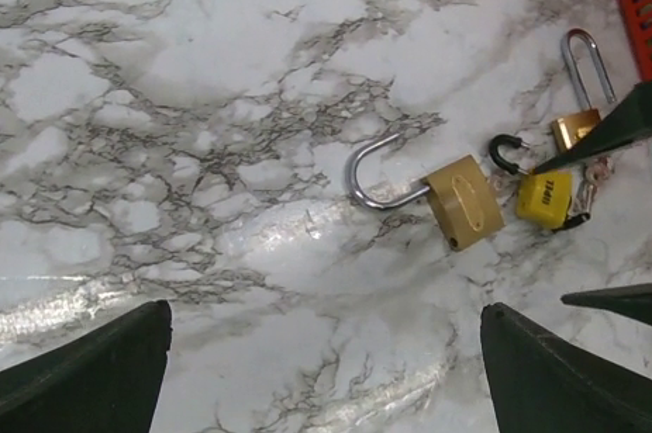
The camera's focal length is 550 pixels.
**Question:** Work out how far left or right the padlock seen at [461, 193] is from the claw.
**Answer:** Best guess: 9.8 centimeters right.

